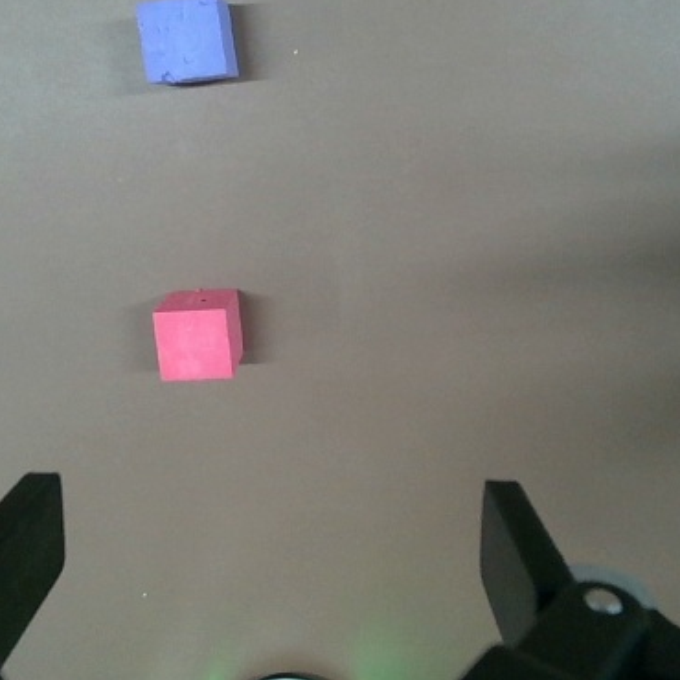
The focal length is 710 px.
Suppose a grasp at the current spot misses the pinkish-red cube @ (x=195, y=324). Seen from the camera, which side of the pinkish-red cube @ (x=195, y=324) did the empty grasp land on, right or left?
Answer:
right
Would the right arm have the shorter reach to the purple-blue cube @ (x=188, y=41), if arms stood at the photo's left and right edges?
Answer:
no
